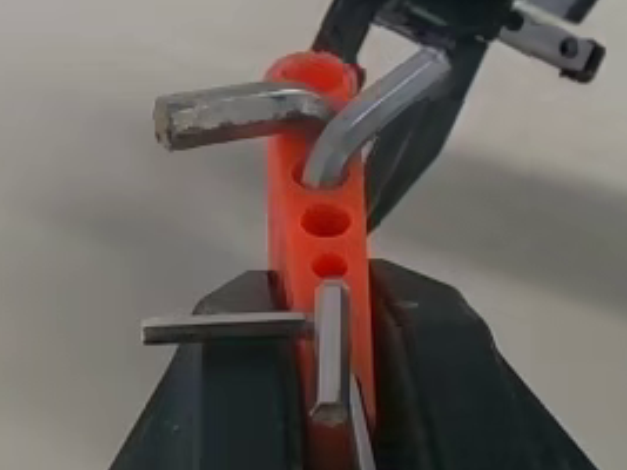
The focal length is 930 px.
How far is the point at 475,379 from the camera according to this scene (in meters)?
0.07

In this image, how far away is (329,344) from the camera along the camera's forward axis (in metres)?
0.08

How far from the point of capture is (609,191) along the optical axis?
40.5 cm

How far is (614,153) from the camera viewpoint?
1.405ft

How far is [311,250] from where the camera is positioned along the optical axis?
8.3cm

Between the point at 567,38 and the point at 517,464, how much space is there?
24.4cm

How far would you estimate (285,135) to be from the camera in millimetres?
89

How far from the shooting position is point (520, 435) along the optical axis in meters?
0.07

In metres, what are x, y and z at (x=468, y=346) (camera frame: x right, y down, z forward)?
(0.013, 0.009, 0.078)

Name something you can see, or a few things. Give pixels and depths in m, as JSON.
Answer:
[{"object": "red hex key holder", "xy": [318, 240], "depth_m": 0.083}]

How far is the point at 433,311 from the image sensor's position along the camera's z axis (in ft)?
0.27

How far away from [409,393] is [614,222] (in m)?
0.34

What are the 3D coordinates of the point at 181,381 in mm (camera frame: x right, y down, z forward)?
(-10, 12, 73)
